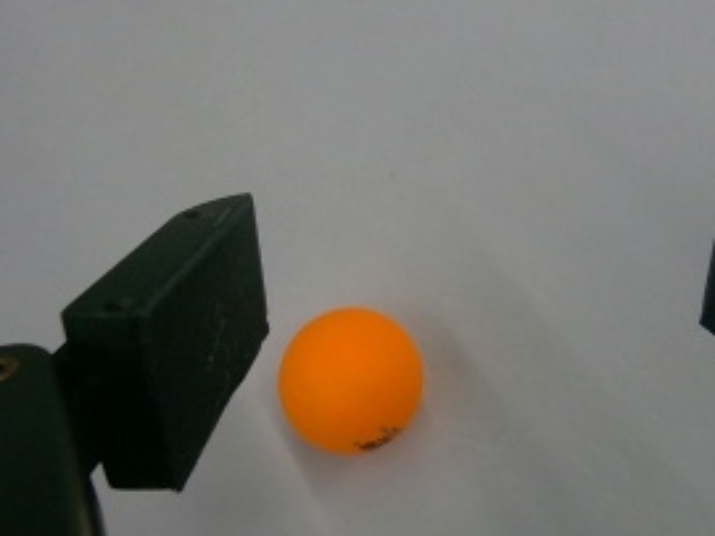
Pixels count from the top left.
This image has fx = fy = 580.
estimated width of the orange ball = 3.9 cm
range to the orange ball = 15.0 cm
